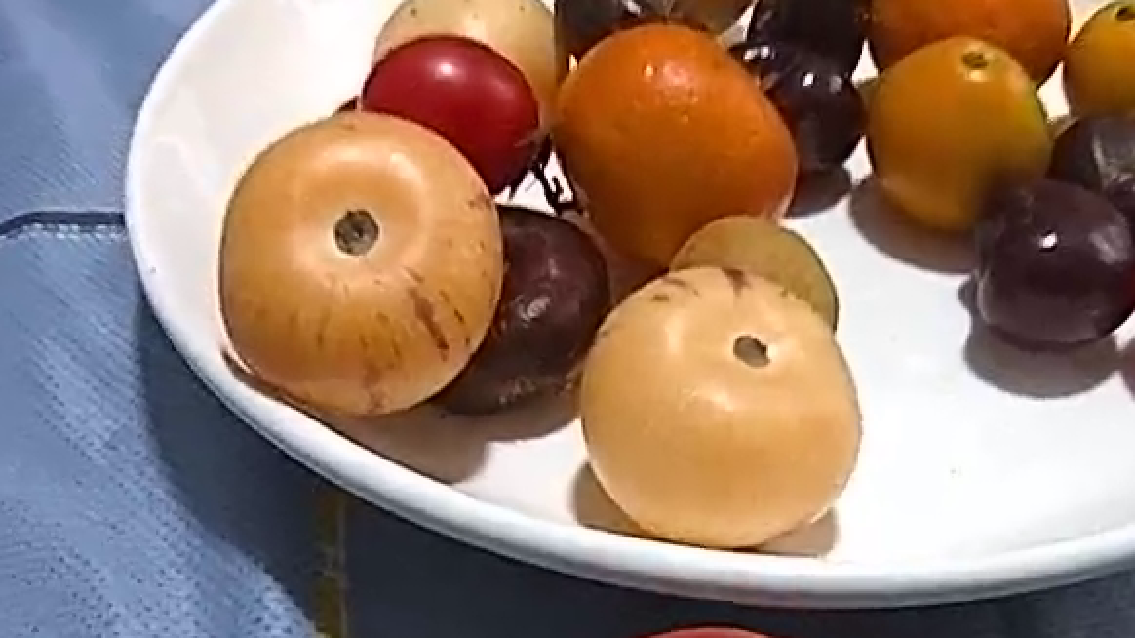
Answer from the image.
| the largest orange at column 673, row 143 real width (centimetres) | 3.6 |
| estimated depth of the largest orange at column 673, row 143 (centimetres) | 19.7 |
